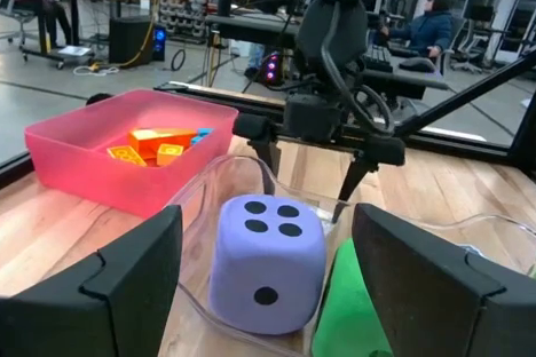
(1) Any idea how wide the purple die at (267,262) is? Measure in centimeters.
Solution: 8.1
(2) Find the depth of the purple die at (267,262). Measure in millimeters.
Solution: 261
